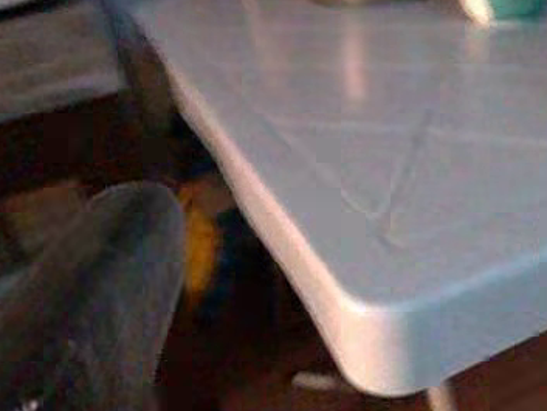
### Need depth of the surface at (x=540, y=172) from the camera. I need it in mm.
294 millimetres

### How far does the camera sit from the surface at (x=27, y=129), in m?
0.537 metres

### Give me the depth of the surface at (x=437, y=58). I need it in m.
0.454 metres

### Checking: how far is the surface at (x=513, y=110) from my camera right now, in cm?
35.6 centimetres

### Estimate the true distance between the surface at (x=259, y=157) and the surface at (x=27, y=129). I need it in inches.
10.2 inches

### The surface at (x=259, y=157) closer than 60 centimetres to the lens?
Yep

